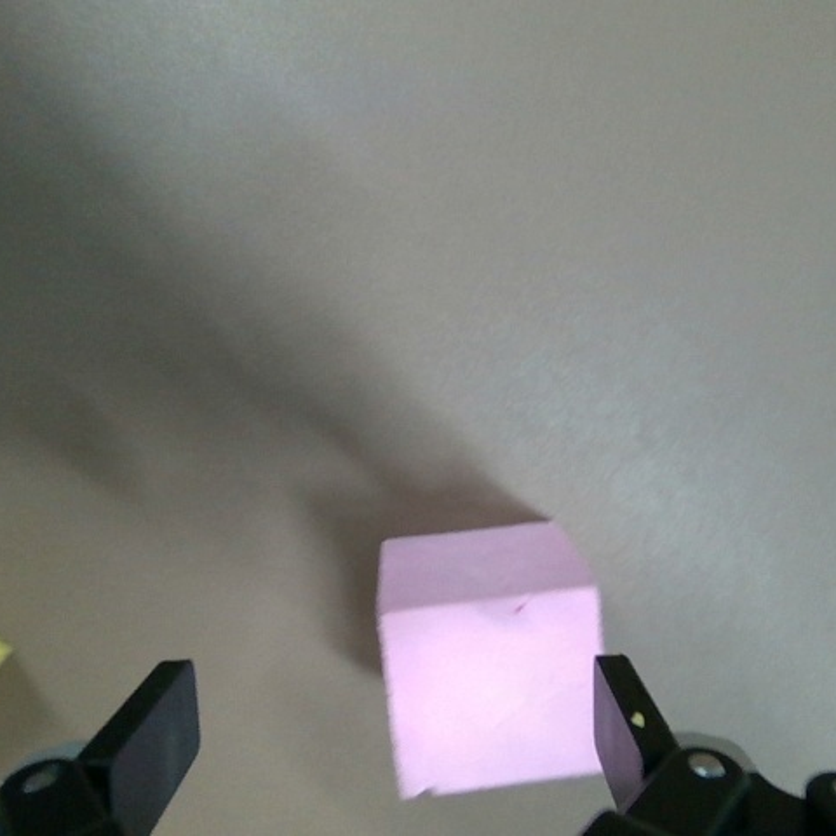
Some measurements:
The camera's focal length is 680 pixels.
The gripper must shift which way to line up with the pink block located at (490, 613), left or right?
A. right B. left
A
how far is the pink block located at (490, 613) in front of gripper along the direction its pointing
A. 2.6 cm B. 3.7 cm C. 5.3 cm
A
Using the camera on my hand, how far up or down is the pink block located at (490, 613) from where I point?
0.2 cm up
